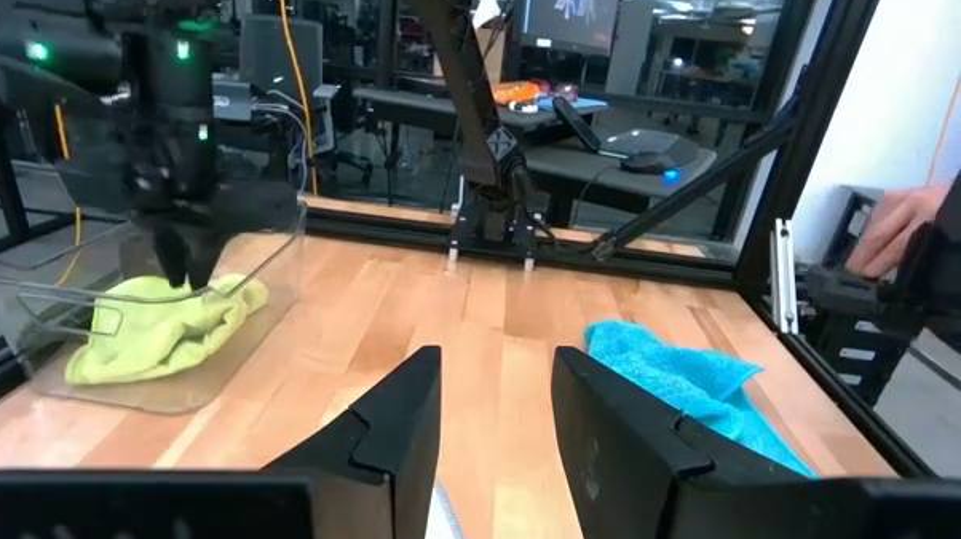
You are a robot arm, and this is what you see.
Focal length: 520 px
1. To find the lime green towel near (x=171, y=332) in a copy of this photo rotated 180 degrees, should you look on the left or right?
right
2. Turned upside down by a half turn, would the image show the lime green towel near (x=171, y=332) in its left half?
no
